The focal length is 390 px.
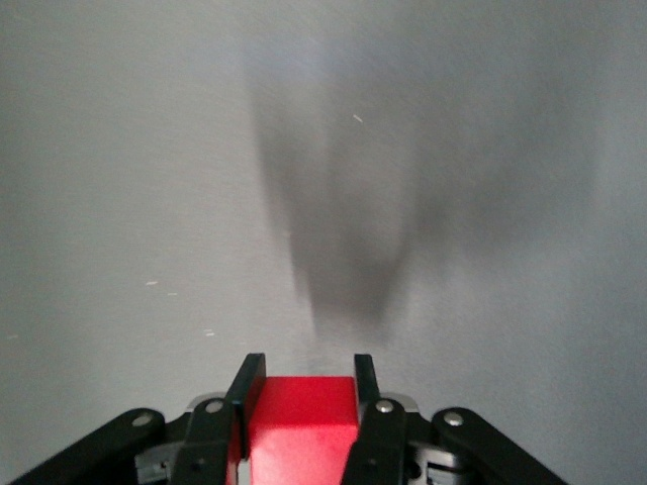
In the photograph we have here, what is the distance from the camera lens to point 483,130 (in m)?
0.156

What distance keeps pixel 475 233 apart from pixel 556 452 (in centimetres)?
12.5

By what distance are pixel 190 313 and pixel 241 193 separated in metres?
0.073

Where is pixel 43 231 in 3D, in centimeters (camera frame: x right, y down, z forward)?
(-14.9, -0.6, 20.4)

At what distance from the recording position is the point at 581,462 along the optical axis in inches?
7.70

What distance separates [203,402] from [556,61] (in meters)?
0.172

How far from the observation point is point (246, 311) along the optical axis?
0.654 ft

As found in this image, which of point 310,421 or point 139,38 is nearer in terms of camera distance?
point 310,421

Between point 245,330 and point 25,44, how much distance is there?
0.544 feet

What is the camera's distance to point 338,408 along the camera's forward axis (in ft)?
0.423

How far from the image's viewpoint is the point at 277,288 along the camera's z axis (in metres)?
0.192

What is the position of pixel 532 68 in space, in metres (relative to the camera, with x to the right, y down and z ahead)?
(0.078, -0.066, 0.146)

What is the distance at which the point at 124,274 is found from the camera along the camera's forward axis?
20.4 cm

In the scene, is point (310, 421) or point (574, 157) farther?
point (574, 157)

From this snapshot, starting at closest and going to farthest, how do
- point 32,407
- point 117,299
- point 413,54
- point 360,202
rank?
1. point 413,54
2. point 360,202
3. point 117,299
4. point 32,407

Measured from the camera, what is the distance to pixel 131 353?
0.722 feet

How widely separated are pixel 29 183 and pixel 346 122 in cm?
16.3

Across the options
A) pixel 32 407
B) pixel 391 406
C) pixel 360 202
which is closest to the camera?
pixel 391 406

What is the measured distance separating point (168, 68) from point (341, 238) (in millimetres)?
106

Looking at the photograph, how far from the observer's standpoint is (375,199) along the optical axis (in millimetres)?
171

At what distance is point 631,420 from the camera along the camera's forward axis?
7.25 inches

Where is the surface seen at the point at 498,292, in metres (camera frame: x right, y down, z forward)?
(0.078, 0.022, 0.175)

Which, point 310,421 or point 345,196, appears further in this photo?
point 345,196
